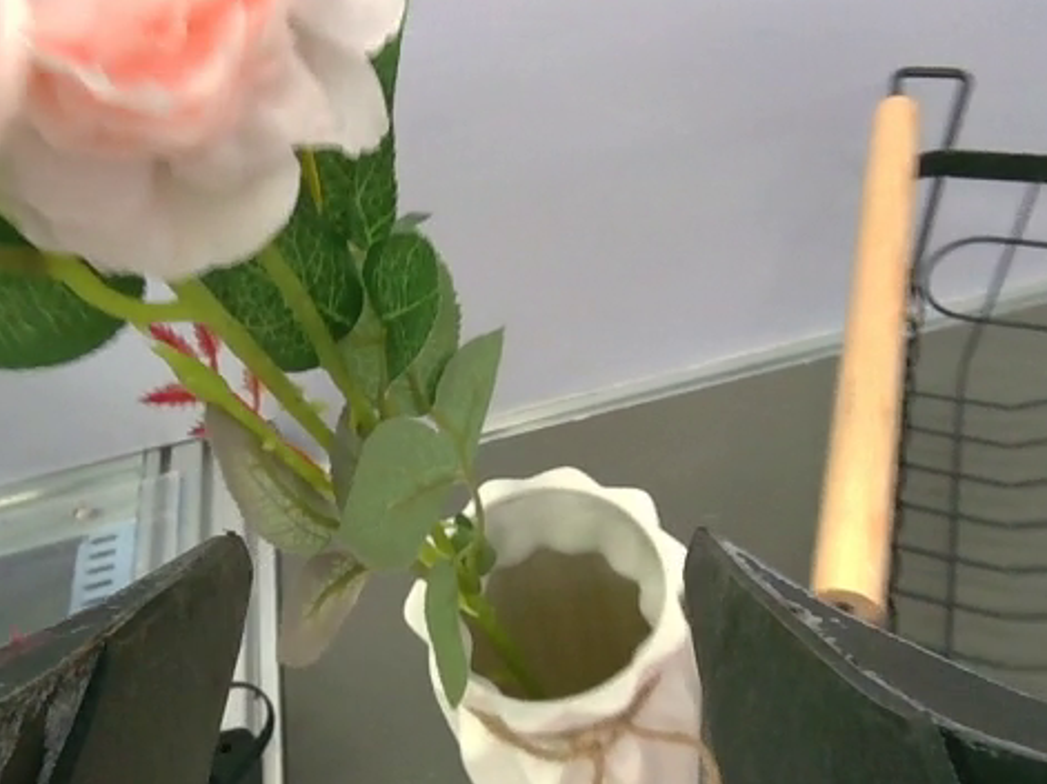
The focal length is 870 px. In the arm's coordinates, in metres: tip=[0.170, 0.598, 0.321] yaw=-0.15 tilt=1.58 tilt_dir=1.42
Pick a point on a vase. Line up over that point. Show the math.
Vase: at (576, 765)
Spot straight below the gripper: (520, 740)
Offset right in the image ≈ 0.013 m
Offset up in the image ≈ -0.002 m
Image right, in the arm's axes = (cos(yaw), sin(yaw)) = (cos(-0.15), sin(-0.15)) = (0.989, -0.149)
Image up, in the arm's axes = (-sin(yaw), cos(yaw)) = (0.149, 0.989)
Move = offset right × image right + offset up × image up = 0.013 × (0.989, -0.149) + (-0.002) × (0.149, 0.989) = (0.013, -0.004) m
Target = tip + move = (0.170, 0.598) + (0.013, -0.004) = (0.183, 0.594) m
Distance to move = √(0.013² + (-0.004)²) = 0.014 m
Lined up before the move (within 0.02 m)? 0.014 < 0.02, so yes
